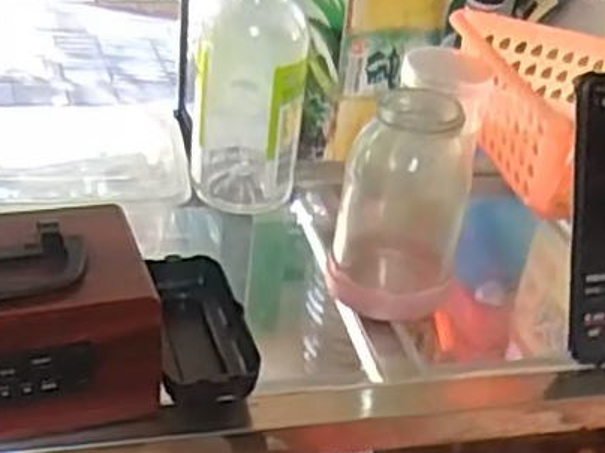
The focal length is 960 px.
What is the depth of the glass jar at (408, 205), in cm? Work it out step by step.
Edge pixels: (425, 88), (381, 321)
True size ≈ 14.0 cm
Size in pixels = sqrt((425 - 381)^2 + (321 - 88)^2) = 237 px
Distance from the camera = focal length * true size / size in pixels = 960 * 14.0 / 237 = 56.7 cm
